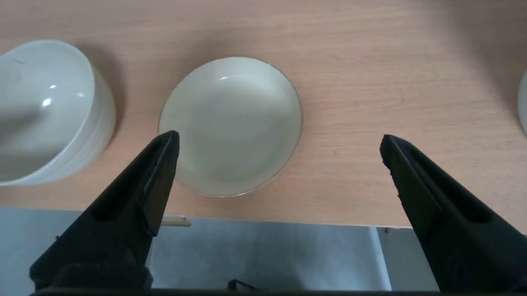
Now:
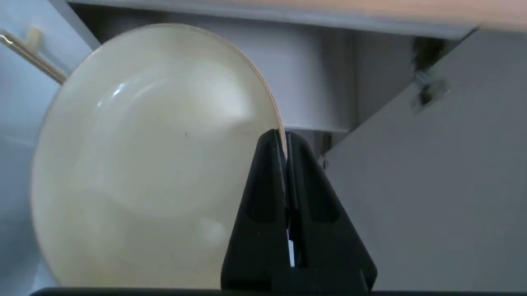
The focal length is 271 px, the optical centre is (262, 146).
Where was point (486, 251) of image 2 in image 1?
out of view
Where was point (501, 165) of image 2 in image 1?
out of view
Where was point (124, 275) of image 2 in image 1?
out of view
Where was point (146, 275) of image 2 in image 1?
out of view
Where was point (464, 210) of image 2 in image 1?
out of view
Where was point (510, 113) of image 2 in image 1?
out of view
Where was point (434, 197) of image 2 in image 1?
out of view
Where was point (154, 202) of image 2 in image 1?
out of view
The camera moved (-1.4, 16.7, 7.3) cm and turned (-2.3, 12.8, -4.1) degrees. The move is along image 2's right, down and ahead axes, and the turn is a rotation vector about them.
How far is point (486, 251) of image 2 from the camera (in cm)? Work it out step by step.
Match in image 1: out of view, so can't triangulate
Estimated depth ≈ 24.7 cm
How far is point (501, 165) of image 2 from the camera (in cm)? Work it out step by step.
Match in image 1: out of view, so can't triangulate
Estimated depth ≈ 22.3 cm
